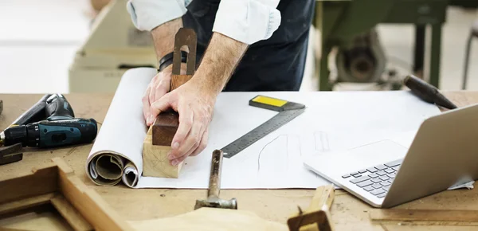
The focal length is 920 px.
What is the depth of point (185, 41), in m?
2.149
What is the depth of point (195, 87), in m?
2.145
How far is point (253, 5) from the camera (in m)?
2.255
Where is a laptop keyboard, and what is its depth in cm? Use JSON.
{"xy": [375, 178], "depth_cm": 201.1}
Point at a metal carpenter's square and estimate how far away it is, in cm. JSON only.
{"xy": [267, 126], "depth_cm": 227.4}
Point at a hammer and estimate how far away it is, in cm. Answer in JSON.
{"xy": [216, 187], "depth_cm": 196.5}
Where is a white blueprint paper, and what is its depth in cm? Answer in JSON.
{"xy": [283, 142], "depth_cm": 218.4}
